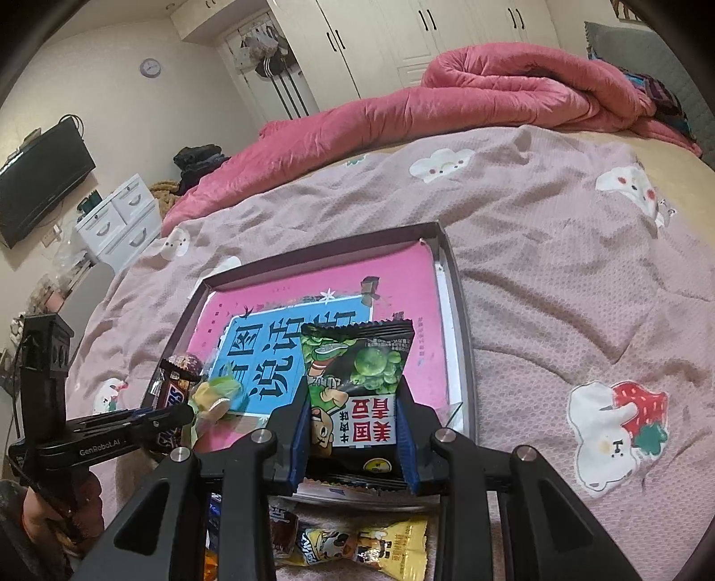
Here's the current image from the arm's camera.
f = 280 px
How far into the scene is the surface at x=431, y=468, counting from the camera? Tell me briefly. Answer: Looks like 2.7 inches.
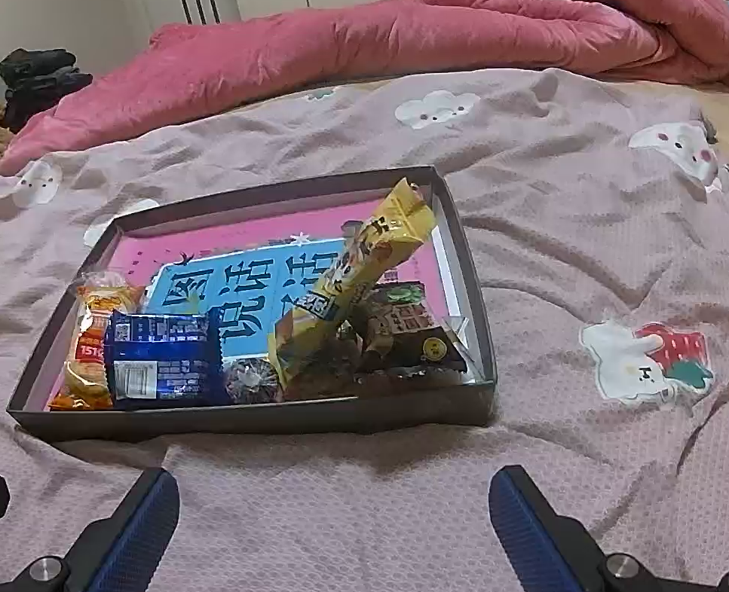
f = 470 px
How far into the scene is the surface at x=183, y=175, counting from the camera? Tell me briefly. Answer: Looks like 19.1 inches.
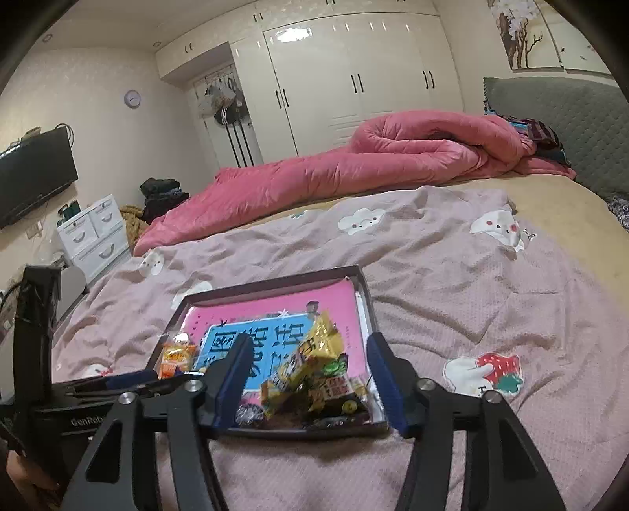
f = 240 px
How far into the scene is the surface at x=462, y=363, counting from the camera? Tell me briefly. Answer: Looks like 8.2 inches.
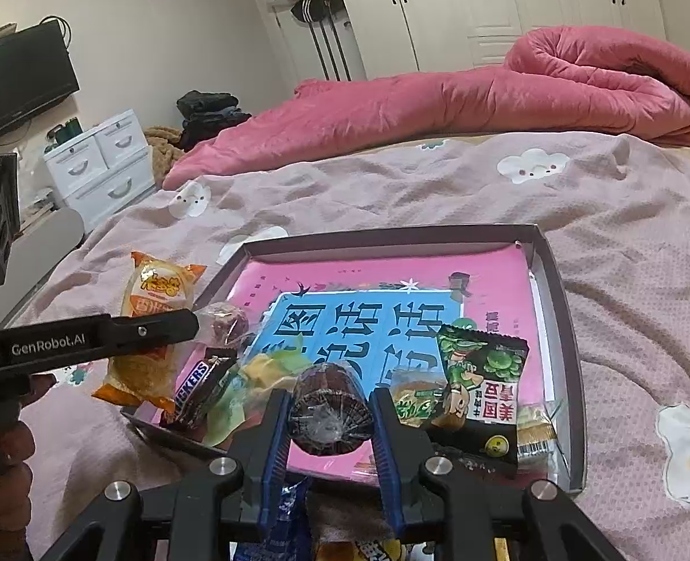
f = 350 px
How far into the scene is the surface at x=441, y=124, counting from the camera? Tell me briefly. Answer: Looks like 25.9 inches.
